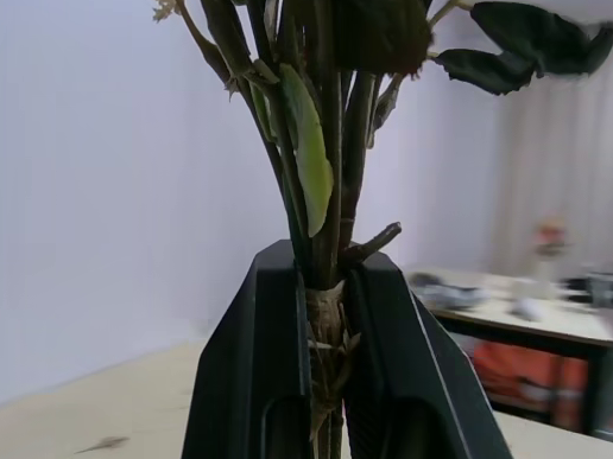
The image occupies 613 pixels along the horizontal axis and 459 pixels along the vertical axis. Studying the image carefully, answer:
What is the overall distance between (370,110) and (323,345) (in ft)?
0.127

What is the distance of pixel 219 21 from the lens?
0.259ft

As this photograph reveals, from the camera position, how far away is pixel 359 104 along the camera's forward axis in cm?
7.4

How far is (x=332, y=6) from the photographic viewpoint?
69 millimetres

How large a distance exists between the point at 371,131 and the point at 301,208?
1.8 cm

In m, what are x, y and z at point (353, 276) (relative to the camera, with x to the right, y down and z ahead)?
(0.008, 0.008, 0.078)

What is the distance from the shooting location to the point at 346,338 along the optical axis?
0.076m

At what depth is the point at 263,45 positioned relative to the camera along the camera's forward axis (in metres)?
0.073

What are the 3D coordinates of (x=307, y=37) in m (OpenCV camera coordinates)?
(0.000, -0.030, 0.071)

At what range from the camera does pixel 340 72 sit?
72 millimetres

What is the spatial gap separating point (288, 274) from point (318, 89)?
30 millimetres

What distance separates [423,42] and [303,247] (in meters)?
0.037

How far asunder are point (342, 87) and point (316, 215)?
0.067ft

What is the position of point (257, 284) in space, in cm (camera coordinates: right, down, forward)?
(-0.8, 0.9, 7.4)

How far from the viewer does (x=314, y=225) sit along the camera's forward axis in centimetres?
7.6

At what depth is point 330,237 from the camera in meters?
0.077

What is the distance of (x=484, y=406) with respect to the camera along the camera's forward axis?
6.4 centimetres
